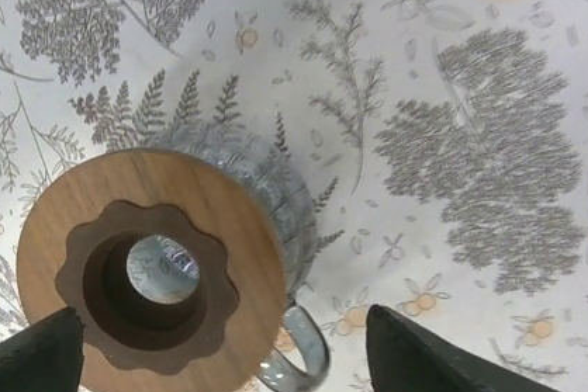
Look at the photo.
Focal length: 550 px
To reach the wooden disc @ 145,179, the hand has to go left.
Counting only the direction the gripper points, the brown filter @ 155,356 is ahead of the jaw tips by 2.0 cm.
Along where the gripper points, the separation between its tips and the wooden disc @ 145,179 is 5.6 cm.
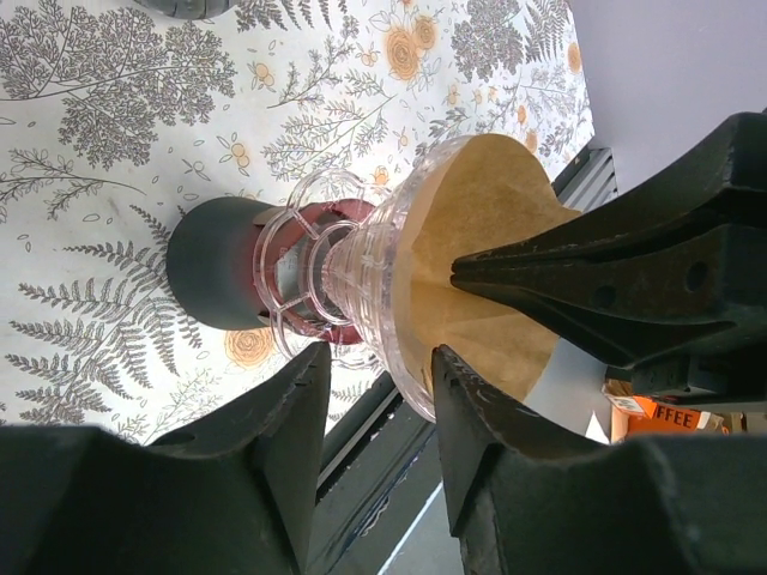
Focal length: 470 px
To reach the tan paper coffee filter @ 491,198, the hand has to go right.
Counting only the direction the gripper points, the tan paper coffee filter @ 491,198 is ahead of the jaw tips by 7.1 cm.
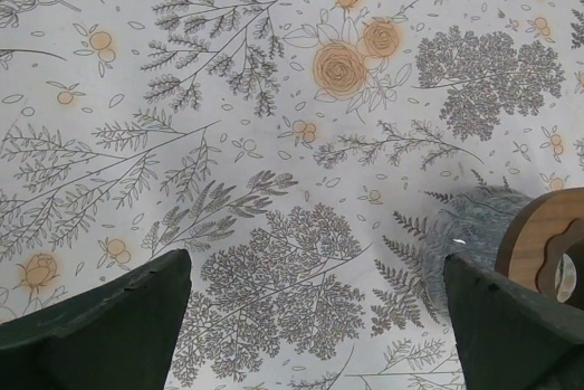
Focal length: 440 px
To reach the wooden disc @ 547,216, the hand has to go right.
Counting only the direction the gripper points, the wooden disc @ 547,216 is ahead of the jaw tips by 5.8 cm.
